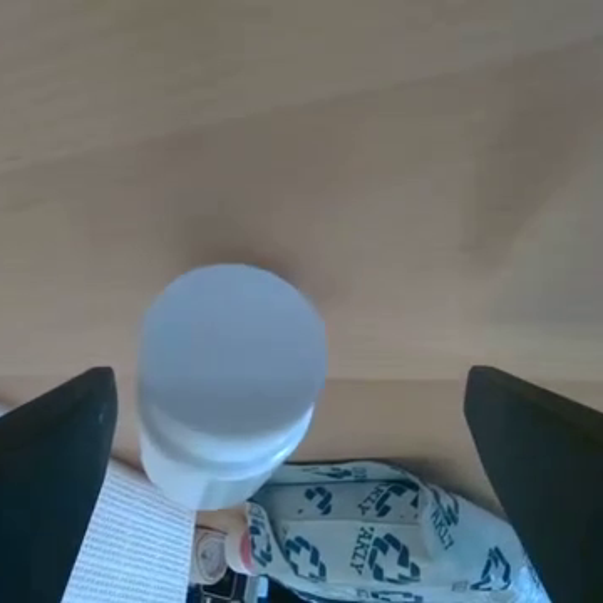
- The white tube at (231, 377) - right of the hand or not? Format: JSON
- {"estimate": false}
